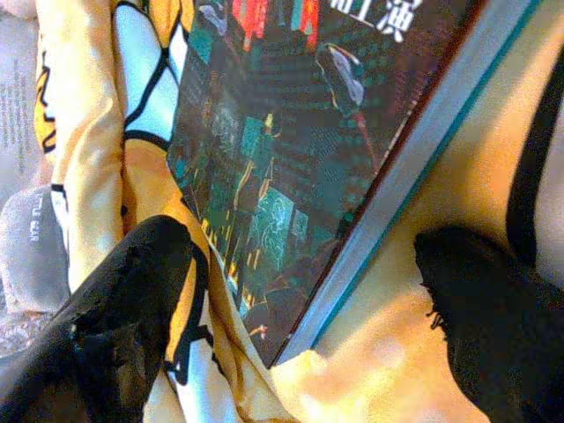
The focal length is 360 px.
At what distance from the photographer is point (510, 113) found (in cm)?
8.1

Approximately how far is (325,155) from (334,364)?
0.081m

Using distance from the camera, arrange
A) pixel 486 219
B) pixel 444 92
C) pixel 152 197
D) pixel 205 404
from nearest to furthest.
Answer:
pixel 444 92 → pixel 486 219 → pixel 205 404 → pixel 152 197

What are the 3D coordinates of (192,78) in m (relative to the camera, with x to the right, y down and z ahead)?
(-0.044, -0.064, 0.176)

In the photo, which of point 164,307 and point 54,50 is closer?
point 164,307

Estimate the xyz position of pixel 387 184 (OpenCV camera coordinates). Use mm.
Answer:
(23, -5, 78)

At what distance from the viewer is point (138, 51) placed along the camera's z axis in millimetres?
229

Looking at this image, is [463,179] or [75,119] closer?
[463,179]

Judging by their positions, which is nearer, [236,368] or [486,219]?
[486,219]

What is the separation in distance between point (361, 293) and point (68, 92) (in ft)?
0.696

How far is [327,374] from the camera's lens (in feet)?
0.437

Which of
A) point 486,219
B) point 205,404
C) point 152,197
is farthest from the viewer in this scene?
point 152,197

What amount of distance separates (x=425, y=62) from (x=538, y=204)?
0.045 metres

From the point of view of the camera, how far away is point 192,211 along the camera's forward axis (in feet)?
0.613

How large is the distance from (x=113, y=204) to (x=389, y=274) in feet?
0.530

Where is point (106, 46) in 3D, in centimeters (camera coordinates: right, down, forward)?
(-11.8, -10.8, 23.7)

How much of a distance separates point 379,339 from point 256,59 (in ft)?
0.331

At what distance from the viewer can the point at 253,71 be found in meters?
0.121

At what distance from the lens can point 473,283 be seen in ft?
0.251

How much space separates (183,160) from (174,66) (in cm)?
6.4

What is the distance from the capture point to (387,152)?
7.3 cm

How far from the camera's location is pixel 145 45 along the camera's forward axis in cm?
22.6

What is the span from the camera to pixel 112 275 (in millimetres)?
67
